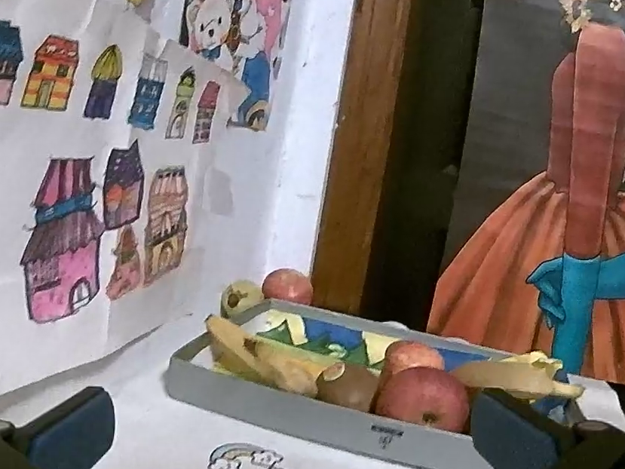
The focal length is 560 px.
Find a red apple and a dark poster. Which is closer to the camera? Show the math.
Red apple: pixel (420, 395), depth ≈ 39.7 cm
Dark poster: pixel (612, 147), depth ≈ 84.9 cm
Depths: 39.7 < 84.9
Closer: red apple
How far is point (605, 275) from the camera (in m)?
0.881
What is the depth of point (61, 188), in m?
0.349
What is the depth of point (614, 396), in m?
0.594
